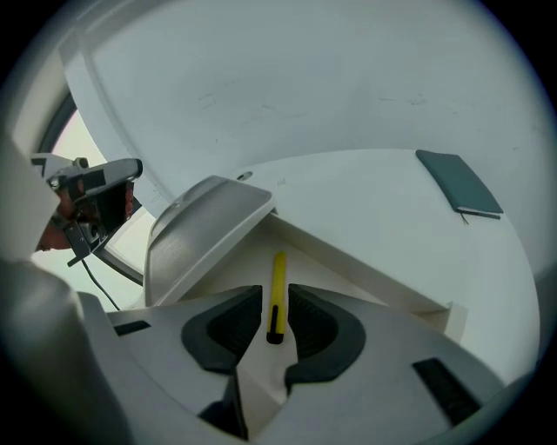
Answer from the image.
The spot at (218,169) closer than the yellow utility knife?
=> nope
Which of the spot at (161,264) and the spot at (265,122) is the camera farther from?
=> the spot at (265,122)
